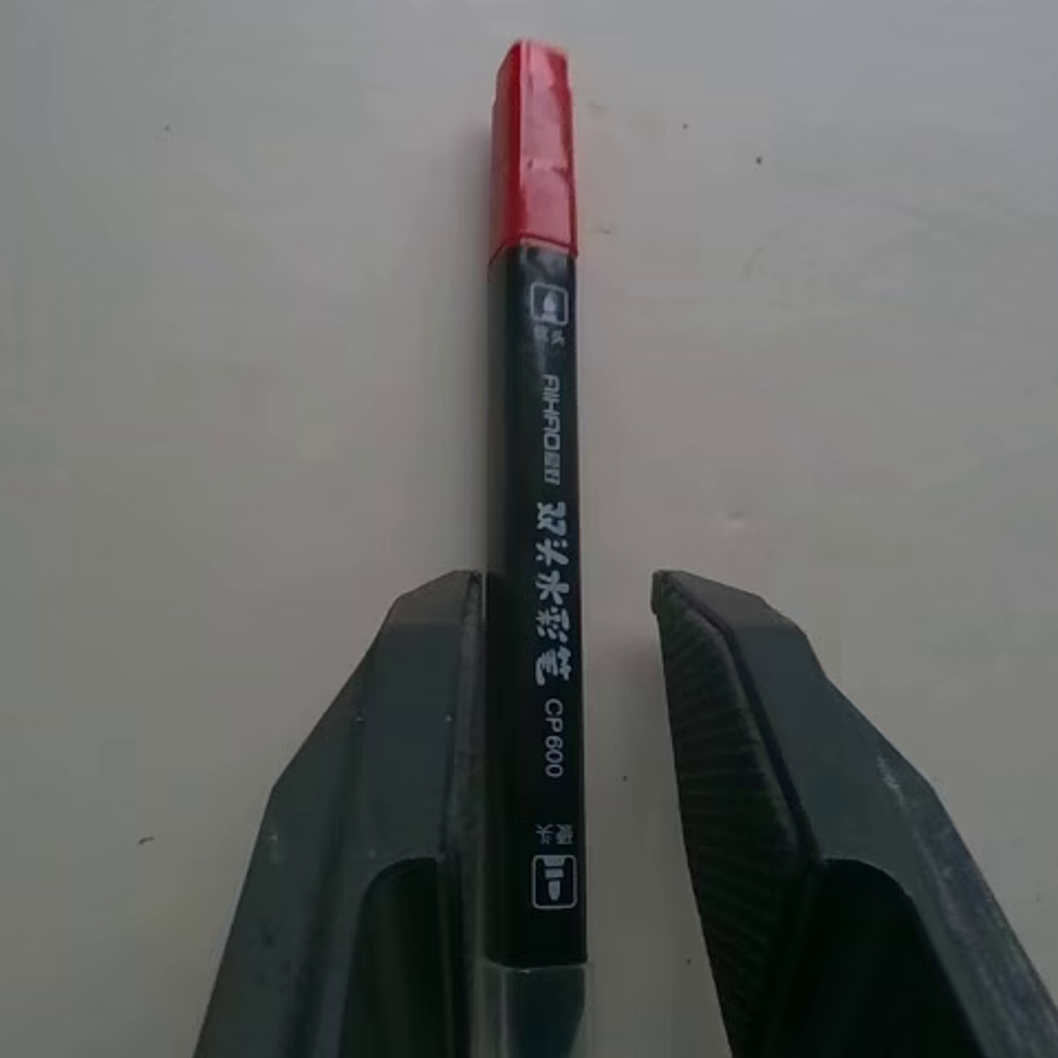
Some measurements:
Input: Tell me the width of the cap seen at (536, 148) in the real world. Tell me briefly.
Output: I'd estimate 10 mm.
Input: Next, the distance between the cap seen at (536, 148) and the marker seen at (541, 549). Tell me briefly.
Output: They're about 53 mm apart.
